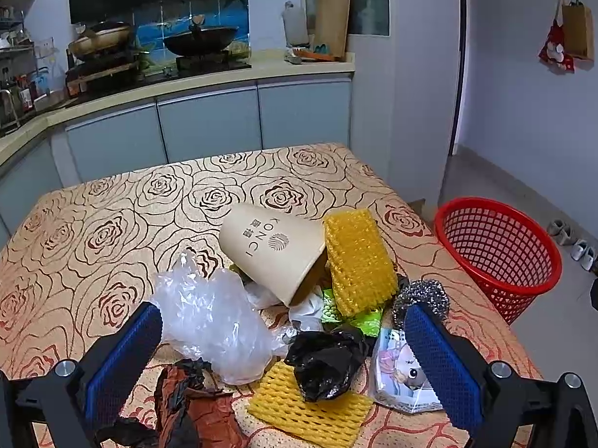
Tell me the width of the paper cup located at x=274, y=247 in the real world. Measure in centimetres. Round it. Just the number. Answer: 6
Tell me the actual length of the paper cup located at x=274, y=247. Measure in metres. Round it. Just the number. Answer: 0.09
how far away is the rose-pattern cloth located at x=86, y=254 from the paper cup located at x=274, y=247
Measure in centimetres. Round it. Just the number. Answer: 28
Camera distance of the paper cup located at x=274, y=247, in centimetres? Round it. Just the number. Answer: 23
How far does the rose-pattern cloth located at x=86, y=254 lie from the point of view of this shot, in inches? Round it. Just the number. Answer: 13
